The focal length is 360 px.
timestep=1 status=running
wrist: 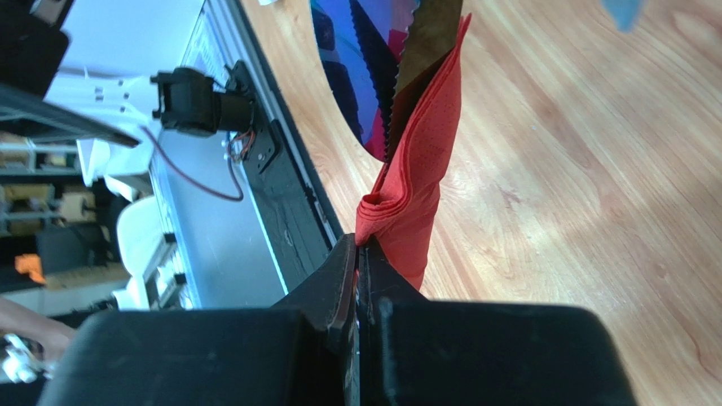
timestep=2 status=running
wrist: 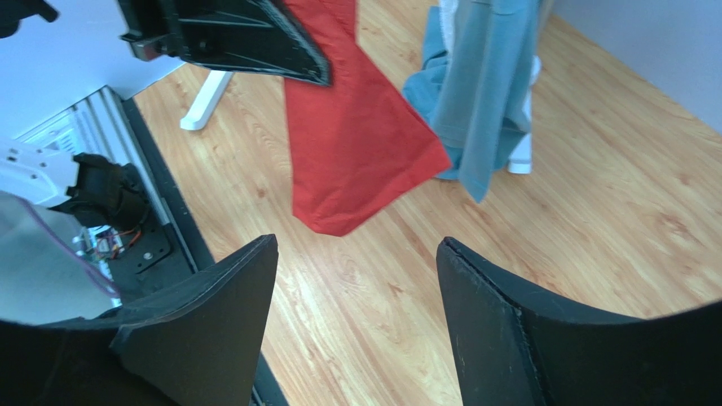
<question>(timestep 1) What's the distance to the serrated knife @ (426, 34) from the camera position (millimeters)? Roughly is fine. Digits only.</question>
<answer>106</answer>
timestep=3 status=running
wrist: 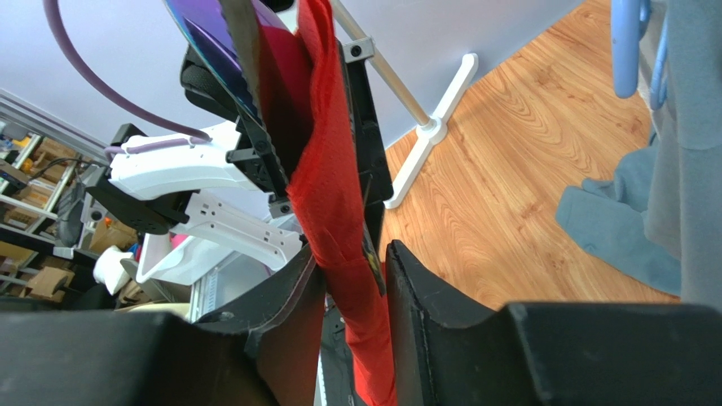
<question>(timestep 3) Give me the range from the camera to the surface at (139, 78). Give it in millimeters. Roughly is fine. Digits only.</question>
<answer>662</answer>
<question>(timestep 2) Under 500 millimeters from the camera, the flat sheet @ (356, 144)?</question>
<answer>yes</answer>
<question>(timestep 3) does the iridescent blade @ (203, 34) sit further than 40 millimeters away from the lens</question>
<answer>yes</answer>
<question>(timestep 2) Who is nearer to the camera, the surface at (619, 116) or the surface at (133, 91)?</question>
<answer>surface at (619, 116)</answer>
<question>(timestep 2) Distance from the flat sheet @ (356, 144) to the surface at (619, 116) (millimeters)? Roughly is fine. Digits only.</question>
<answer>533</answer>
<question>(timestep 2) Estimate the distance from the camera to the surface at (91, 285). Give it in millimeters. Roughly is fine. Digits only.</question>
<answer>579</answer>
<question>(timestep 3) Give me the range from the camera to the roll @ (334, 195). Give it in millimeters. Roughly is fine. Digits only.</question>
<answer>105</answer>
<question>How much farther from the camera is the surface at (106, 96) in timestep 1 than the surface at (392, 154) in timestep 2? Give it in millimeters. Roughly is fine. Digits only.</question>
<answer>264</answer>
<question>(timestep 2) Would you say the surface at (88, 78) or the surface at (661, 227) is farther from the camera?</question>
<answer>surface at (88, 78)</answer>
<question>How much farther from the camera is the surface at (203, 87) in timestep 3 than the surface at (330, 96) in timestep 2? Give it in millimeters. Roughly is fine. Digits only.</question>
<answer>70</answer>
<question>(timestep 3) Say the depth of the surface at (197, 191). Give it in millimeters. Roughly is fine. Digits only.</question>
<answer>512</answer>
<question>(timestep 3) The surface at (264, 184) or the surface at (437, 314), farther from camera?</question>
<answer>surface at (264, 184)</answer>
